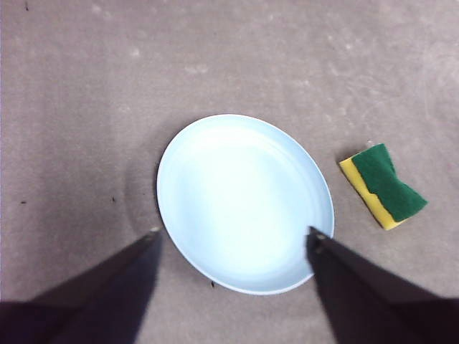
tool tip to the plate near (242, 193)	23.4 cm
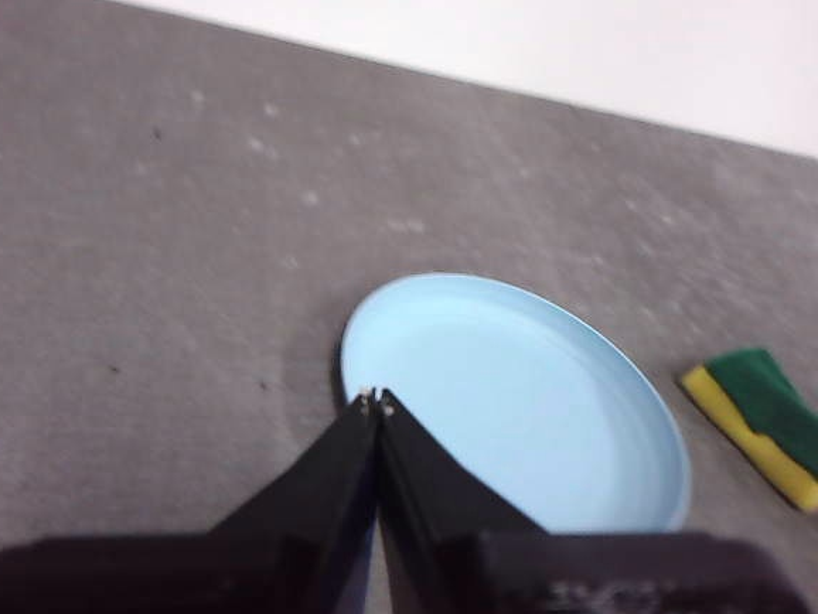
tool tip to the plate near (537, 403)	27.5 cm
